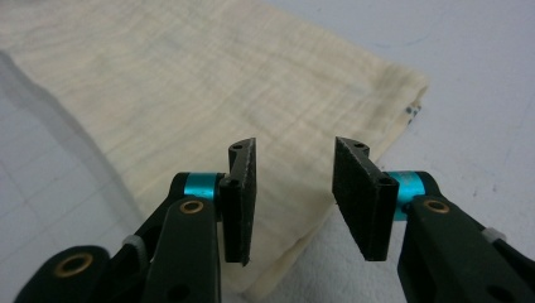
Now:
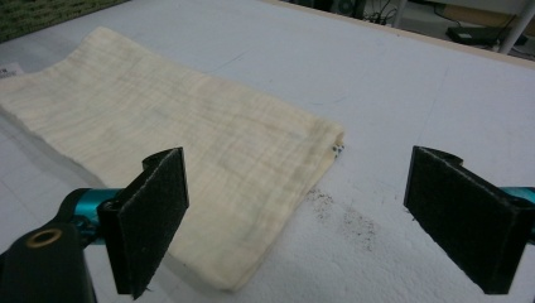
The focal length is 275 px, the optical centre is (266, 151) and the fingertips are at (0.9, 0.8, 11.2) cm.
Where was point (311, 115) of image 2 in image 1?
[378, 61]
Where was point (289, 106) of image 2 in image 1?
[348, 46]
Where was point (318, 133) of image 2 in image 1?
[390, 86]
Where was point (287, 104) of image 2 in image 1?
[346, 42]
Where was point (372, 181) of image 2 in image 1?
[461, 161]
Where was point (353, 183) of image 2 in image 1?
[432, 162]
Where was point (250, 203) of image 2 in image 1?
[282, 174]
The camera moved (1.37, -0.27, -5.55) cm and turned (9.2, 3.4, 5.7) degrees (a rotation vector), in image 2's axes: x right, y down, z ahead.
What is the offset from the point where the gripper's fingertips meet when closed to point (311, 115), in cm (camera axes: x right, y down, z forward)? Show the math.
Match in image 1: (378, 61)
Lens distortion: small
With the camera's turn undone = (378, 61) rotated by (-9.2, -3.4, -5.7) degrees = (349, 100)
Disparity in x = 349 - 311 = 38 px
Pixels from centre = 349 - 266 = 83 px
Depth = (focal length * move right - pixels from centre * move ahead) / disparity = (275 * 1.37 - 83 * (-5.55)) / 38 = (376.75 - (-460.65)) / 38 = 837.4 / 38 = 22.0 cm
Right of the camera = (x - centre x) * depth / focal length = (311 - 266) * 22.0 / 275 = 3.6 cm
Down from the camera = (y - centre y) * depth / focal length = (115 - 151) * 22.0 / 275 = -2.9 cm
Offset = (right, down, depth) - fingertips = (3.6, -2.9, 22.0) - (0.9, 0.8, 11.2) = (2.7, -3.7, 10.8) cm
Between the fingers? no
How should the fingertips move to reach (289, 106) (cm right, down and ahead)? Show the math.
Match in image 1: (348, 46)
Lens distortion: small
With the camera's turn undone = (348, 46) rotated by (-9.2, -3.4, -5.7) degrees = (319, 89)
Disparity in x = 319 - 289 = 30 px
Pixels from centre = 319 - 266 = 53 px
Depth = (focal length * move right - pixels from centre * move ahead) / disparity = (275 * 1.37 - 53 * (-5.55)) / 30 = (376.75 - (-294.15)) / 30 = 670.9 / 30 = 22.4 cm
Right of the camera = (x - centre x) * depth / focal length = (289 - 266) * 22.4 / 275 = 1.9 cm
Down from the camera = (y - centre y) * depth / focal length = (106 - 151) * 22.4 / 275 = -3.7 cm
Offset = (right, down, depth) - fingertips = (1.9, -3.7, 22.4) - (0.9, 0.8, 11.2) = (1.0, -4.5, 11.2) cm
Between the fingers? no
